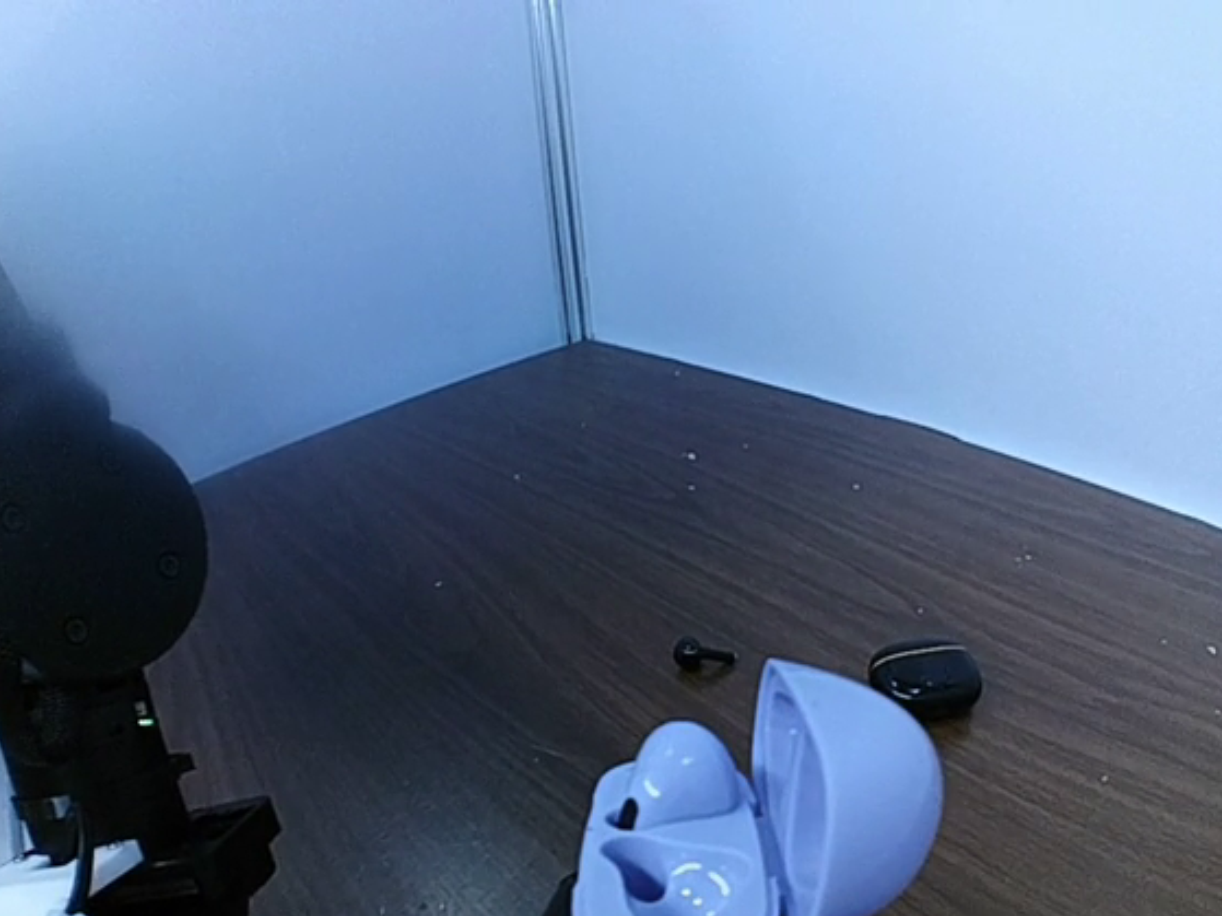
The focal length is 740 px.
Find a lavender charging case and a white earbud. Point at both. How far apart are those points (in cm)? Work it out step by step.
Lavender charging case: pixel (680, 906), depth ≈ 7.0 cm
White earbud: pixel (685, 770), depth ≈ 8.5 cm
Offset across the image ≈ 1.0 cm
Depth offset = 8.5 - 7.0 = 1.5 cm
Total distance = √(offset across the image² + depth offset²) = √(1.0² + 1.5²) = 1.8 cm
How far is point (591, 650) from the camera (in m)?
0.398
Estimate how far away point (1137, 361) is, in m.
0.482
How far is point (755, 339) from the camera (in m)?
0.767
